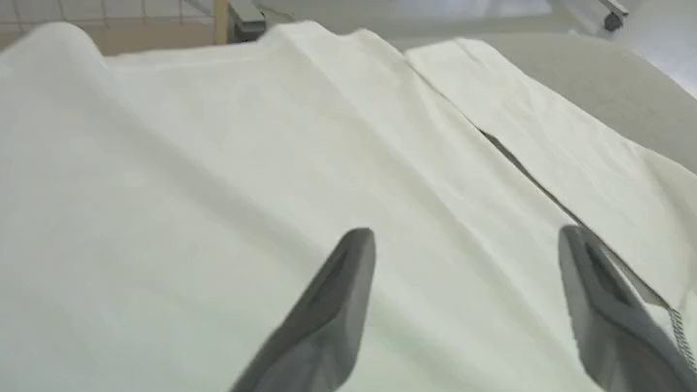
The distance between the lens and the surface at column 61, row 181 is 200 millimeters.
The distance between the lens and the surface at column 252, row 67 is 280 millimeters.
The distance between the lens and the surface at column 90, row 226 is 188 millimeters.
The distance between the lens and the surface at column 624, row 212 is 252 millimeters.
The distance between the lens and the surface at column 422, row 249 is 206 millimeters.
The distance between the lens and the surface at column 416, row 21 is 1113 millimeters.
